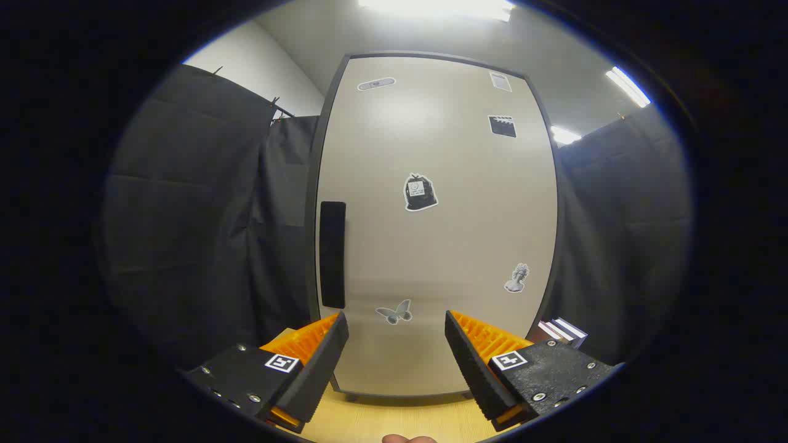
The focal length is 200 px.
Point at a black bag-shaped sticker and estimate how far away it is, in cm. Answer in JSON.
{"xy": [420, 192], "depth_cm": 24.6}
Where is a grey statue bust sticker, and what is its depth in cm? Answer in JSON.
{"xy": [517, 277], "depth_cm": 25.2}
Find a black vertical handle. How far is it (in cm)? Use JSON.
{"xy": [332, 254], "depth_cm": 22.6}
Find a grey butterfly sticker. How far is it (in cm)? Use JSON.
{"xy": [394, 312], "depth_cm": 26.0}
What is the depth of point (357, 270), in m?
0.254
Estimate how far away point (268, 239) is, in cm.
89.2
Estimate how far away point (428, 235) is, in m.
0.249
